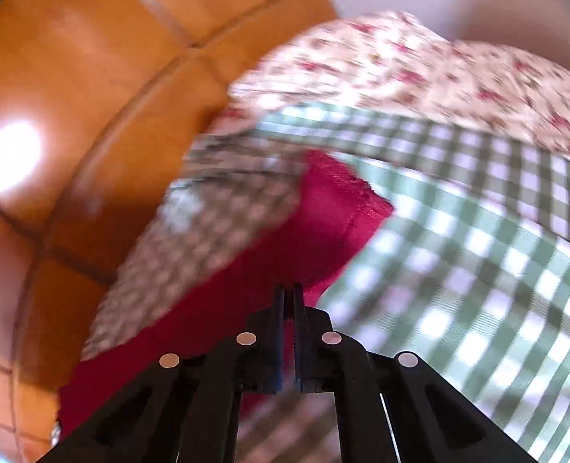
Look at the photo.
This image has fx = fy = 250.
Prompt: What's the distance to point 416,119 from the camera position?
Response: 220 millimetres, roughly.

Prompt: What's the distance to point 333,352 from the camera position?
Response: 72 millimetres, roughly.

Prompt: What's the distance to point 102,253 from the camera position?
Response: 320 millimetres, roughly.

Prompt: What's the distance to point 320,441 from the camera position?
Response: 114 millimetres, roughly.

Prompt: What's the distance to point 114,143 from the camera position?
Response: 279 millimetres, roughly.

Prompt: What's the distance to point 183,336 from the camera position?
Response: 219 millimetres, roughly.

